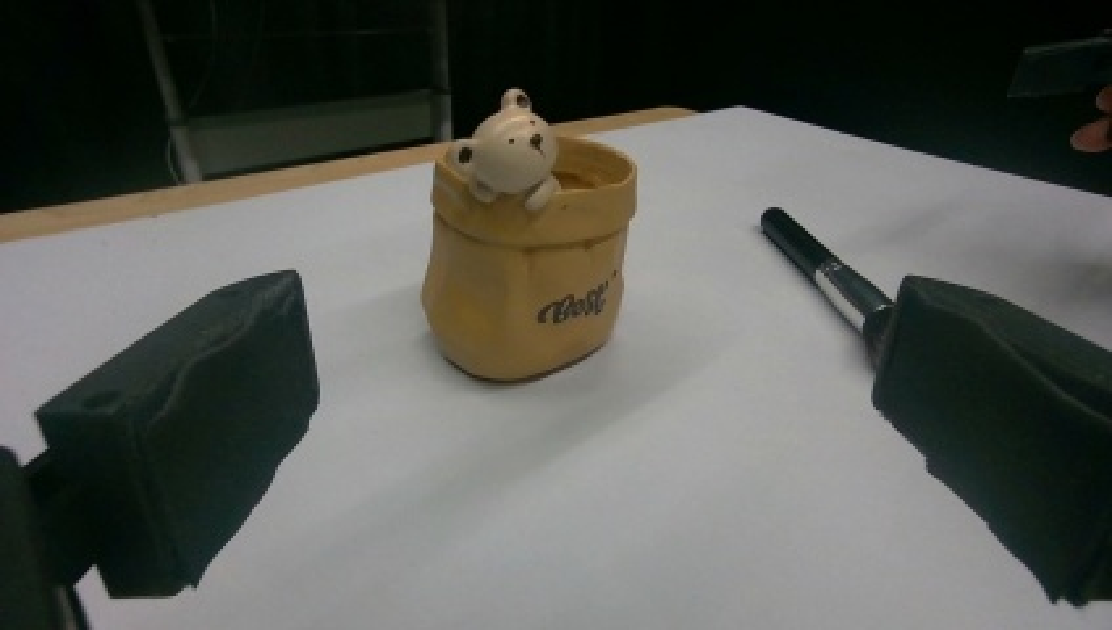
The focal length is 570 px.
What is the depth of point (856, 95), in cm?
105.8
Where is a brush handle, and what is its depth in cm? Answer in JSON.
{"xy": [819, 269], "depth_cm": 30.2}
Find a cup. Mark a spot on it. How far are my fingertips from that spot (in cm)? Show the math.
Where the fingertips would meet: pixel (581, 290), depth ≈ 10.8 cm
Cup: pixel (531, 269), depth ≈ 20.1 cm
Ahead = object depth − fingertip depth = 20.1 − 10.8 = 9.3 cm
Right of the fingertips ≈ -1.4 cm
Down from the fingertips ≈ -1.2 cm
Total distance = √(ahead² + right² + down²) = √(9.3² + (-1.4)² + (-1.2)²) = 9.5 cm
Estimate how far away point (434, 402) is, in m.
0.22
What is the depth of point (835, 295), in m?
0.29
